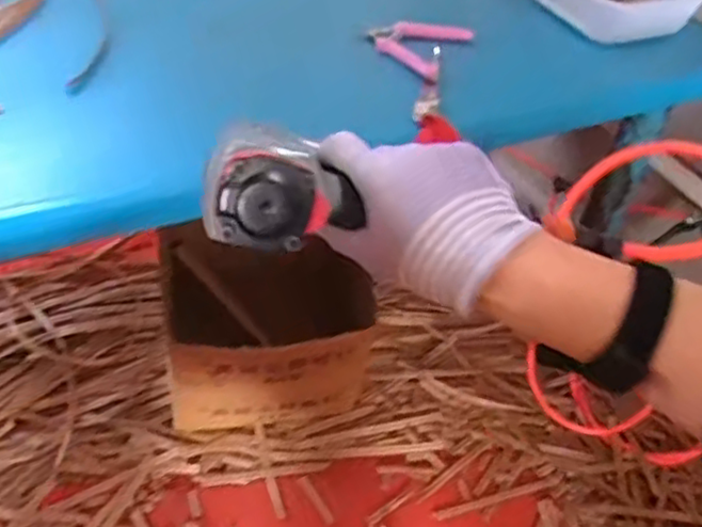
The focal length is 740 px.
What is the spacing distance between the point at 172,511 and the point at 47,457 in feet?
0.621

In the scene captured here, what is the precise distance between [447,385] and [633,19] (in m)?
0.598

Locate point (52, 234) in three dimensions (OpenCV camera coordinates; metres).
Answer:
(-0.294, -0.029, 0.732)

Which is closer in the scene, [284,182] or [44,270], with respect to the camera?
[284,182]

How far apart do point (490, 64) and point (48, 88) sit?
0.586 meters

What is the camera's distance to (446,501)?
1043mm

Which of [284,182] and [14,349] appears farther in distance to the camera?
[14,349]

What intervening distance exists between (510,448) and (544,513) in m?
0.108

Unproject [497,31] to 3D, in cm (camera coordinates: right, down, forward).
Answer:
(20.3, -32.1, 102.5)

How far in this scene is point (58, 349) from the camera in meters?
1.083

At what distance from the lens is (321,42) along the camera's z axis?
0.930 metres

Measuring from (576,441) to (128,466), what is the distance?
665 mm

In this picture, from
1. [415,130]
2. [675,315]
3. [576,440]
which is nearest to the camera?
[675,315]

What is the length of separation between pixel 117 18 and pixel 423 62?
37.1 cm

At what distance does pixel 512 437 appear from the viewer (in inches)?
44.70

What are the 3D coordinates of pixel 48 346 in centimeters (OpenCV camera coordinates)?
(-44.0, 12.0, 107.9)

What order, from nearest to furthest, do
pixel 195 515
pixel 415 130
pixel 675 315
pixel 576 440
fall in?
1. pixel 675 315
2. pixel 415 130
3. pixel 195 515
4. pixel 576 440

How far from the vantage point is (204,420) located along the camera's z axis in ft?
3.463

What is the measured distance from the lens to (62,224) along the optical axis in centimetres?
73.5

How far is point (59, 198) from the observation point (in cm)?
73.4

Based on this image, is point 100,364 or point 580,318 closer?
point 580,318

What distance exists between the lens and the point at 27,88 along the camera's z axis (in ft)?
2.612

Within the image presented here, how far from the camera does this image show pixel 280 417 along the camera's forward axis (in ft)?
3.647
